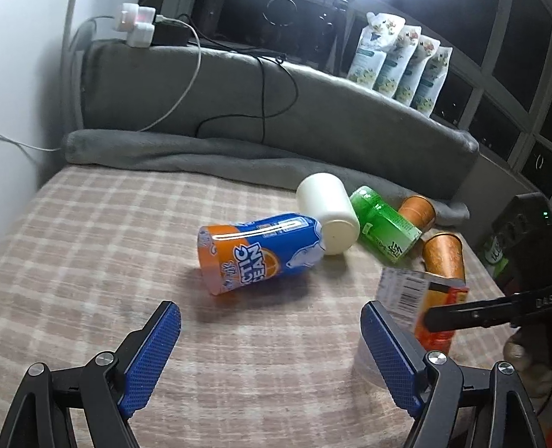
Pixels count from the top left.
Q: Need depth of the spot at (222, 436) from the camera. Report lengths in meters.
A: ~0.144 m
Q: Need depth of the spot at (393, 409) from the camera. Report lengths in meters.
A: ~0.184 m
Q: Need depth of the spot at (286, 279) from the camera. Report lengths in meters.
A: ~0.290 m
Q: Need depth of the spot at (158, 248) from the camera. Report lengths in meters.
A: ~0.270 m
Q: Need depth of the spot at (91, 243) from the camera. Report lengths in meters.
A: ~0.244 m
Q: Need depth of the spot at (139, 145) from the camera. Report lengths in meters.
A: ~0.364 m
